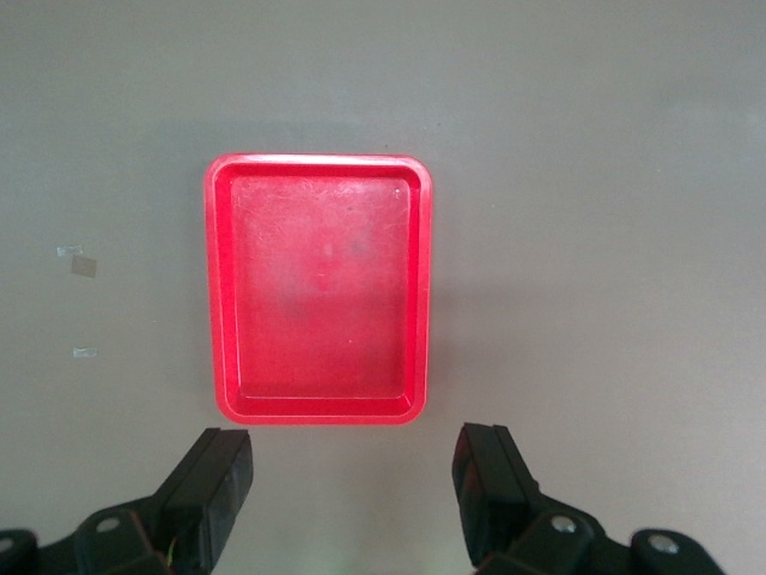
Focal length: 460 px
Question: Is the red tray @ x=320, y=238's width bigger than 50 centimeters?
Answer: no

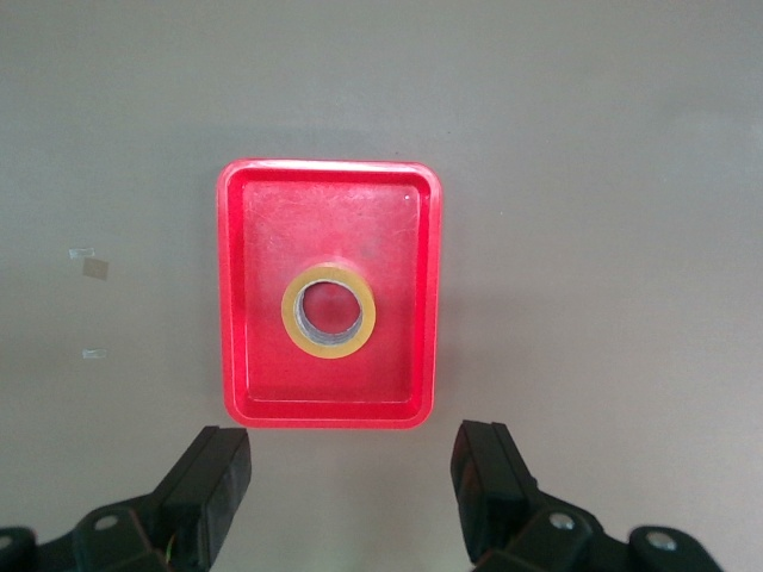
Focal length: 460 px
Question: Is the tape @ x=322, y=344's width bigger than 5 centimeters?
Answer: yes

